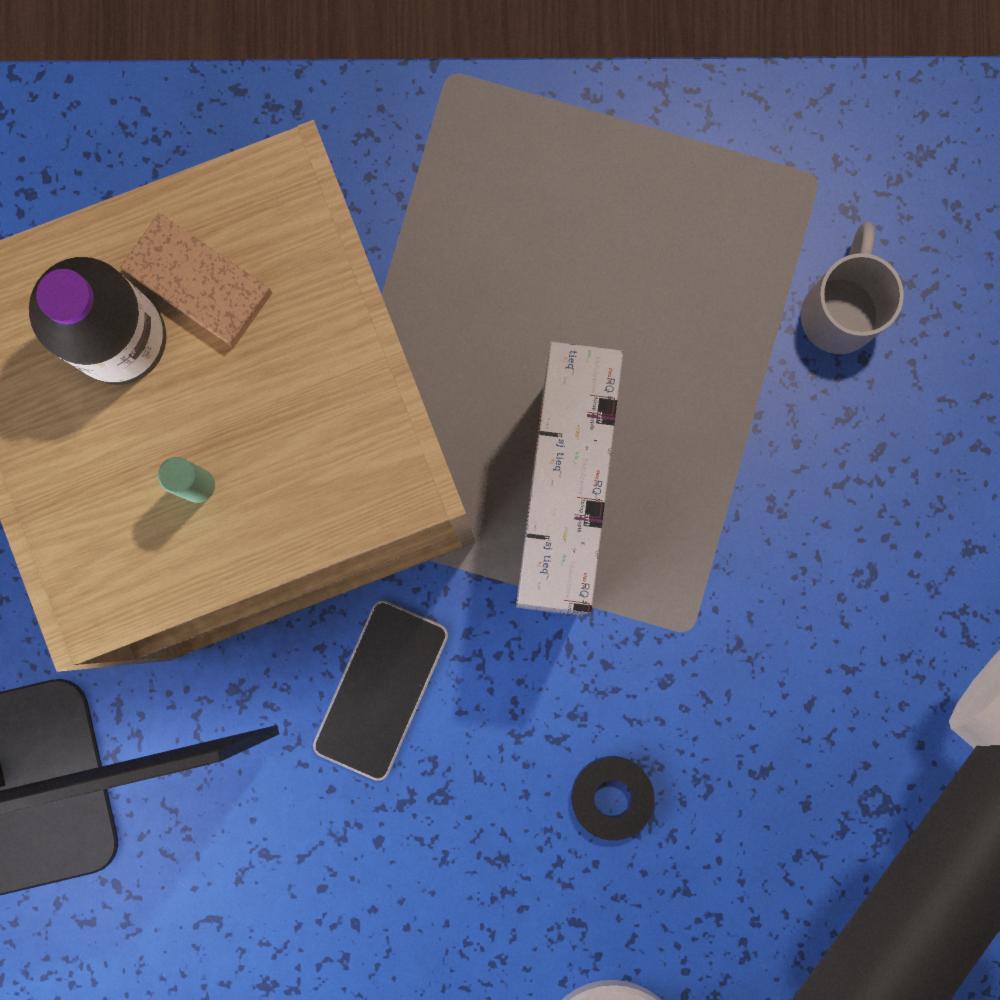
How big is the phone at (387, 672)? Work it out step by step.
Real span ≈ 14.4 cm
Edge pixels: (347, 767), (414, 613)
Span in pixels = √((414 − 347)² + (767 − 613)²) = 168 px
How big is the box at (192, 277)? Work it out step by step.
Real span ≈ 9.0 cm
Edge pixels: (139, 240), (253, 319)
Span in pixels = √((253 − 139)² + (319 − 240)²) = 139 px
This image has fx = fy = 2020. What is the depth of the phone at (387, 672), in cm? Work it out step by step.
Depth = focal length × real span ÷ span in pixels = 2020 × 14.4 ÷ 168 = 173.1 cm
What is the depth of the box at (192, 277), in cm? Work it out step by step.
Depth = focal length × real span ÷ span in pixels = 2020 × 9.0 ÷ 139 = 130.8 cm
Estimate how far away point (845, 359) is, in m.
1.765
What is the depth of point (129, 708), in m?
1.747
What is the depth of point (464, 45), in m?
2.738
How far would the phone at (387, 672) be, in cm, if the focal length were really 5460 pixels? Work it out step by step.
Depth = focal length × real span ÷ span in pixels = 5460 × 14.4 ÷ 168 = 468.0 cm
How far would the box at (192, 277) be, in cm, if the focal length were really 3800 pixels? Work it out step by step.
Depth = focal length × real span ÷ span in pixels = 3800 × 9.0 ÷ 139 = 246.0 cm
